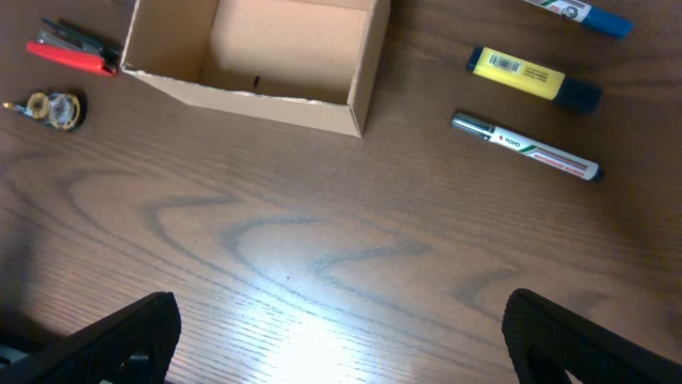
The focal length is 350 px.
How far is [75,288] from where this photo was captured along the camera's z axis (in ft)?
1.224

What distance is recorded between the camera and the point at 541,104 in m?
0.321

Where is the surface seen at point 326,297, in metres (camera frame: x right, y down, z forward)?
(-0.011, 0.103, 0.336)

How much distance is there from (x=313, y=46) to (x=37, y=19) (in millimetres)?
337

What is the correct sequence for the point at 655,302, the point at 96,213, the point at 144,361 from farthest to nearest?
the point at 96,213
the point at 655,302
the point at 144,361

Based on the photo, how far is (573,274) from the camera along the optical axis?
12.11 inches

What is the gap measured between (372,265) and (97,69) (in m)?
0.355

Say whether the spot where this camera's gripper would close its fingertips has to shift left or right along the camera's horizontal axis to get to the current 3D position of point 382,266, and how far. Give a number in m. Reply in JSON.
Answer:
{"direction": "right", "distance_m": 0.042}

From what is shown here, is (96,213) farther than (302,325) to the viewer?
Yes

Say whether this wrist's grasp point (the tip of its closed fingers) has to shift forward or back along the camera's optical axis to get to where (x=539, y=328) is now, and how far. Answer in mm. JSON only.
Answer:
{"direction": "back", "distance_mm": 18}

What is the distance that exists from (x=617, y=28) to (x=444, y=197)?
21.4 cm

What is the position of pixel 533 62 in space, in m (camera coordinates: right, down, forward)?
(0.186, -0.121, 0.325)

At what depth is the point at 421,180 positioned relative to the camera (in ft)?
1.087

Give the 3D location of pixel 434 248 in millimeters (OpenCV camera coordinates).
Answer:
(91, 54, 325)

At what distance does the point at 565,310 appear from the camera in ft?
0.254

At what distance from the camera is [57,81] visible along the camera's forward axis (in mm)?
394

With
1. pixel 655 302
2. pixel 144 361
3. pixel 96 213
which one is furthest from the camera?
pixel 96 213

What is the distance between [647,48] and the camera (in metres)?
0.313

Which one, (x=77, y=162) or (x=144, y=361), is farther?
(x=77, y=162)

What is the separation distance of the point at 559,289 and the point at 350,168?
221 mm

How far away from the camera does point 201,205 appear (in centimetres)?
36.0

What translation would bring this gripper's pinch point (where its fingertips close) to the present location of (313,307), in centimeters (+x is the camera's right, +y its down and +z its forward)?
(-2.3, 7.9, 24.2)

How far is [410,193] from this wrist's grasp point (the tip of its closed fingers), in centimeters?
24.9

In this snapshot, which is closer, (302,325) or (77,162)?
(302,325)

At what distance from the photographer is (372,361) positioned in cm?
32.5

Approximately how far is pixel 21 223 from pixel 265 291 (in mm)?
297
